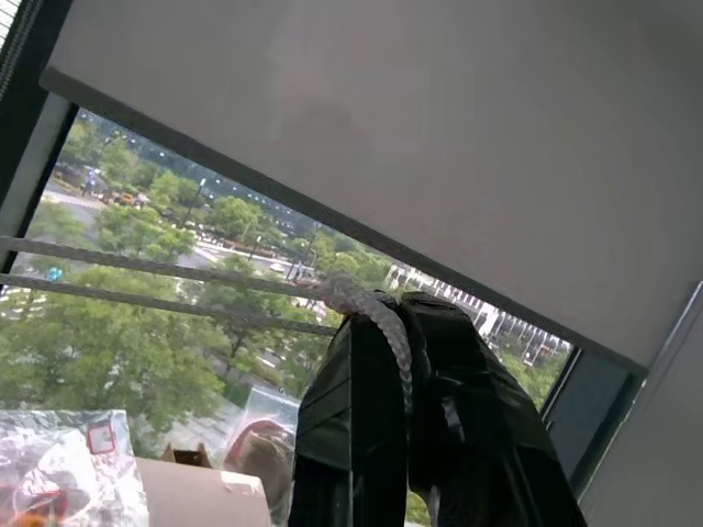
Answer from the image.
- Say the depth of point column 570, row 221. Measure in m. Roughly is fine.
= 0.70
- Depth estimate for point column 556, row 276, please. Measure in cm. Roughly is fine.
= 72
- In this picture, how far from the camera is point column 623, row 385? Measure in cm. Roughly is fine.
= 85
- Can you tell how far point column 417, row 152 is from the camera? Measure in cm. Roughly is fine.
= 58
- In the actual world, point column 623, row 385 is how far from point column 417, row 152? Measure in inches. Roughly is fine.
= 26
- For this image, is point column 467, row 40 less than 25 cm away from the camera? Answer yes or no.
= no
